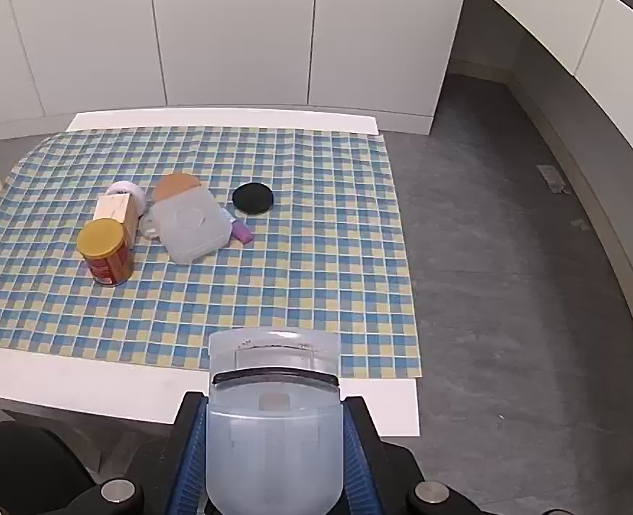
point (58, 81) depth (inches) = 49.0
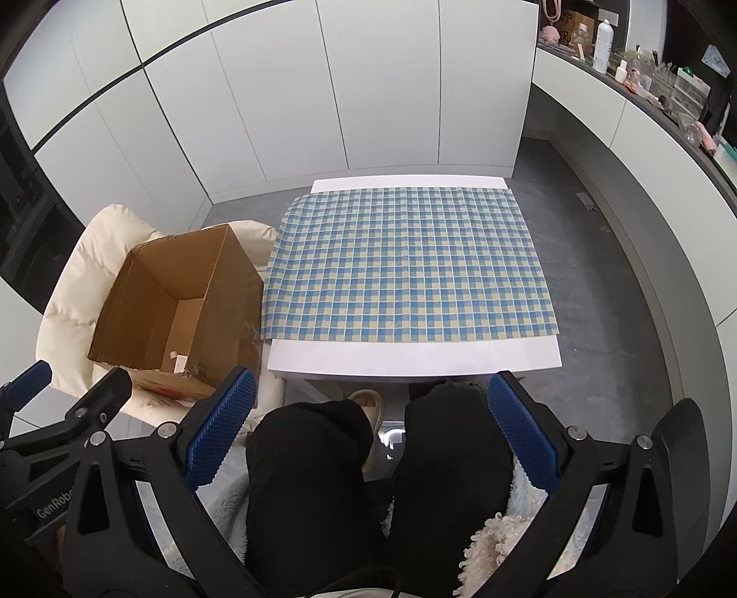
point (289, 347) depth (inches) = 20.0
